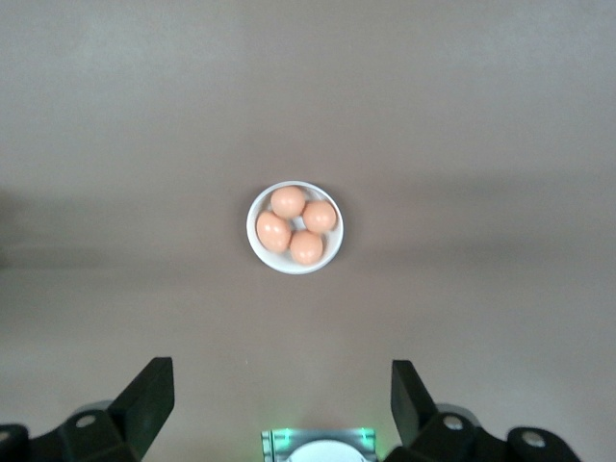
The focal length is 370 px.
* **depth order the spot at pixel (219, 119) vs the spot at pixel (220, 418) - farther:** the spot at pixel (220, 418)
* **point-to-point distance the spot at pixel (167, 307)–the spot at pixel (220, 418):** 22.4 cm
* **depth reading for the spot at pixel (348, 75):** 44.5 cm
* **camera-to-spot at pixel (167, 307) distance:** 55.6 cm
